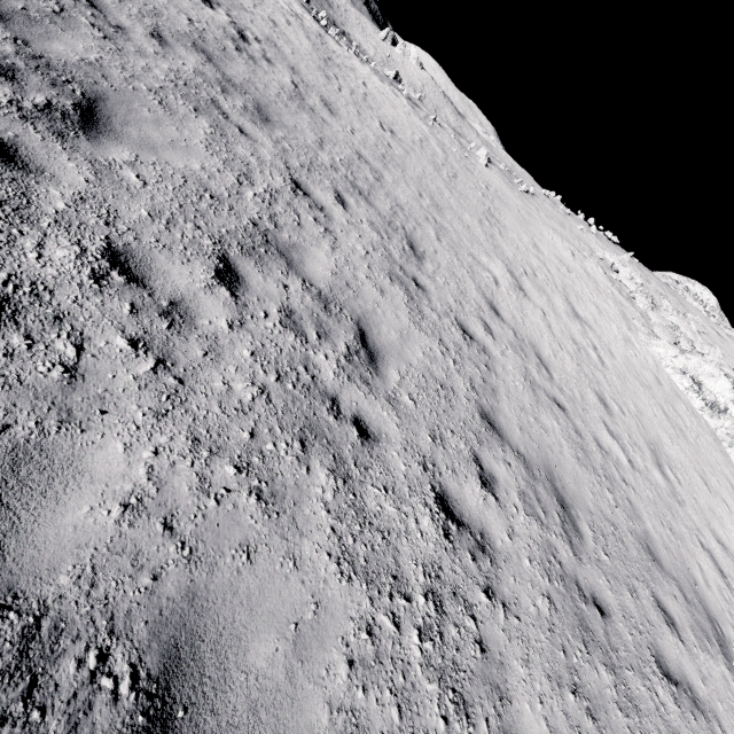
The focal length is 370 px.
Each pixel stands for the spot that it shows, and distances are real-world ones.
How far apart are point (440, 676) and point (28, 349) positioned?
3947mm

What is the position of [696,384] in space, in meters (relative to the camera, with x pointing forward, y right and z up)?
(13.76, 12.36, -0.67)

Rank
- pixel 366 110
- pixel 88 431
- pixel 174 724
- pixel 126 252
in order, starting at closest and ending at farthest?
pixel 174 724
pixel 88 431
pixel 126 252
pixel 366 110

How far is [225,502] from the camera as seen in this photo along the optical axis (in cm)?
270

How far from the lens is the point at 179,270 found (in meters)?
3.71

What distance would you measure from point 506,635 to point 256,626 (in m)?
2.64

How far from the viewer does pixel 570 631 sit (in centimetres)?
427

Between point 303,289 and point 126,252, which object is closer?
point 126,252

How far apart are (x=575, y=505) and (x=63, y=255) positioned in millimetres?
7404

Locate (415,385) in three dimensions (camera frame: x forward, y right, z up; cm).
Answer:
(520, 69, -27)

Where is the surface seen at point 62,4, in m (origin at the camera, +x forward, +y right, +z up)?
(5.20, -4.32, 5.15)

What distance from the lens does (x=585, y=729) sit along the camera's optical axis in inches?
141

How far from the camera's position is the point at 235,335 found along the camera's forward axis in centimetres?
369

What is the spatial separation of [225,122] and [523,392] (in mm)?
7375

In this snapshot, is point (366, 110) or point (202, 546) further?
point (366, 110)

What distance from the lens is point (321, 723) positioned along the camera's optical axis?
7.59ft

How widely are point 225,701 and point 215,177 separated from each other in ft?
18.4

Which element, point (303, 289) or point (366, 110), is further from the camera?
point (366, 110)

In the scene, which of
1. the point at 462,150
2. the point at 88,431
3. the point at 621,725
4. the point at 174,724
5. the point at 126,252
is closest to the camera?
the point at 174,724

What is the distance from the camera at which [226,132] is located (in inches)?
240

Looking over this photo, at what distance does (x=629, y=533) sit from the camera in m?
6.63

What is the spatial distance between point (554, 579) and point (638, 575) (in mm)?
2607

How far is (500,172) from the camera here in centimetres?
2069
